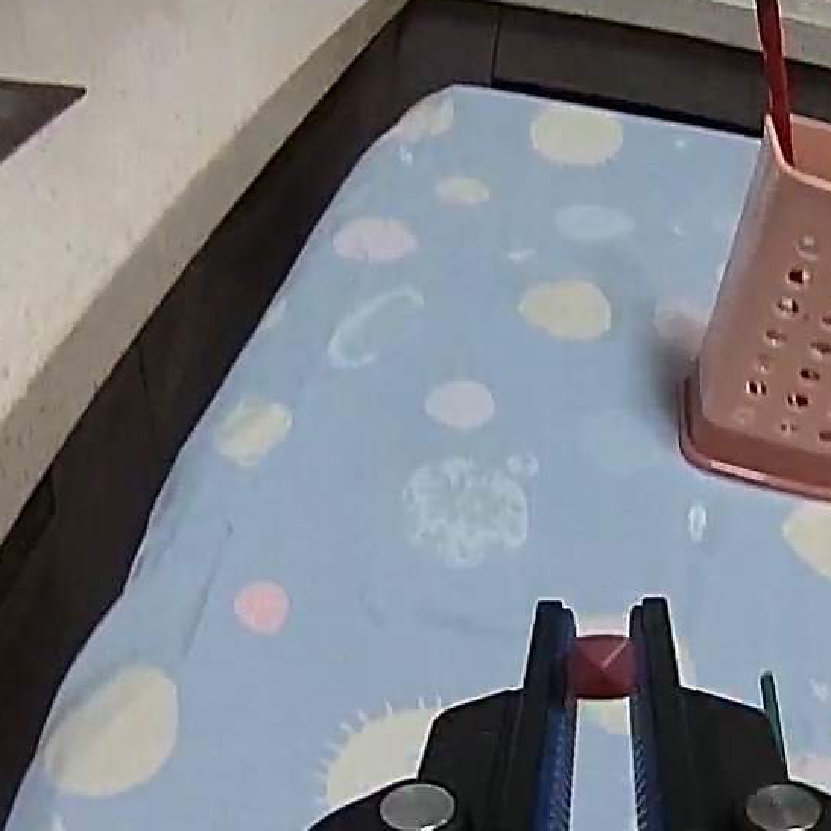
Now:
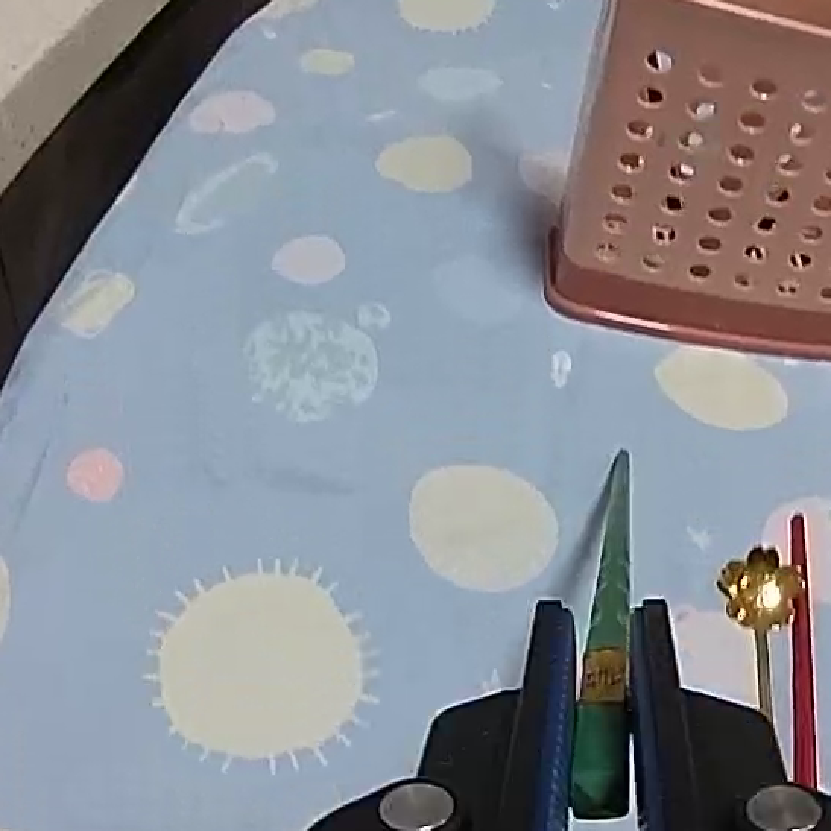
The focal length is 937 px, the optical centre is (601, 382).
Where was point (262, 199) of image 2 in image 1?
[410, 336]
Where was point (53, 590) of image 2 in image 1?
[221, 714]
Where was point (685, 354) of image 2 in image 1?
[810, 511]
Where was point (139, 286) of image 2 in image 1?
[295, 417]
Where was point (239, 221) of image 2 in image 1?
[389, 357]
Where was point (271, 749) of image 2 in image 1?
out of view
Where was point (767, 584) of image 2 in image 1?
out of view
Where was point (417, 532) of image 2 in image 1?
hidden
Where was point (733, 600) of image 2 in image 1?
out of view
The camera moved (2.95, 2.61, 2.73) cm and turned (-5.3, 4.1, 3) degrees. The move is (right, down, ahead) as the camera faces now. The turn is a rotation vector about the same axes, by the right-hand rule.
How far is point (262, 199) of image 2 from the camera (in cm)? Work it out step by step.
In image 1: (410, 336)
Lens distortion: too large to triangulate
Depth by eye ~ 39.0 cm
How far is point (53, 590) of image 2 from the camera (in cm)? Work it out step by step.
In image 1: (221, 714)
Lens distortion: too large to triangulate
Depth by eye ~ 24.6 cm
